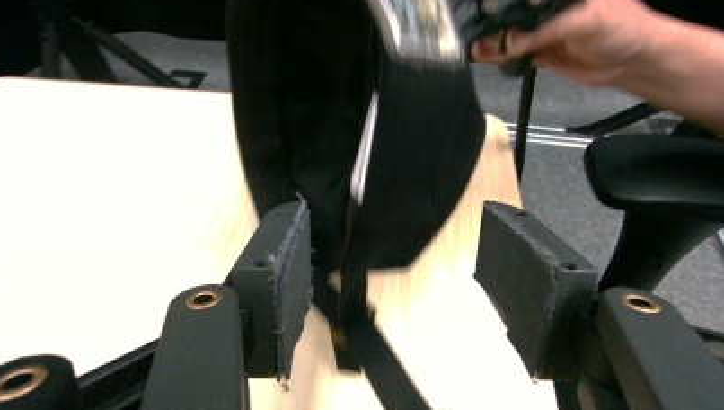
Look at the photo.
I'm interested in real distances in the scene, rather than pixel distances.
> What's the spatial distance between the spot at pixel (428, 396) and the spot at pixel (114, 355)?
about 21.7 centimeters
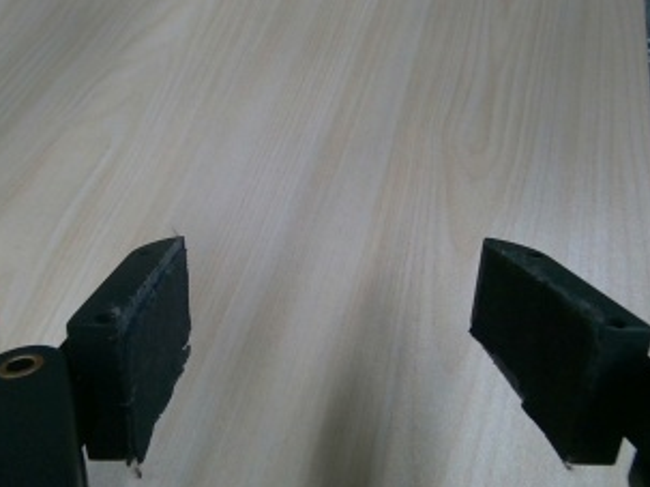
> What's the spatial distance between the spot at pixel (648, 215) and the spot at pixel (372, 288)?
about 11.3 centimeters
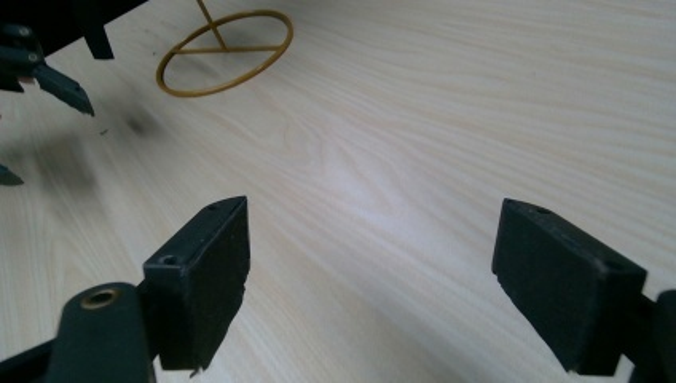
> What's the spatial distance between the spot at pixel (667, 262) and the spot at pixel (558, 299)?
about 13.1 centimeters
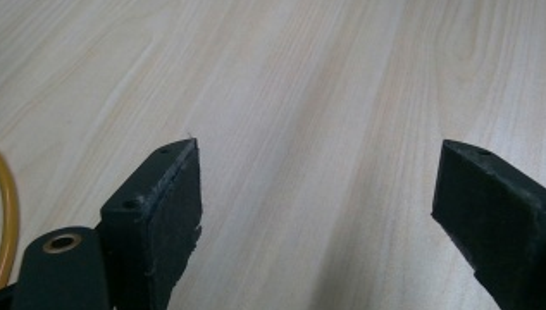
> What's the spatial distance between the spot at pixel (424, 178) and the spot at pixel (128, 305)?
about 12.3 centimeters
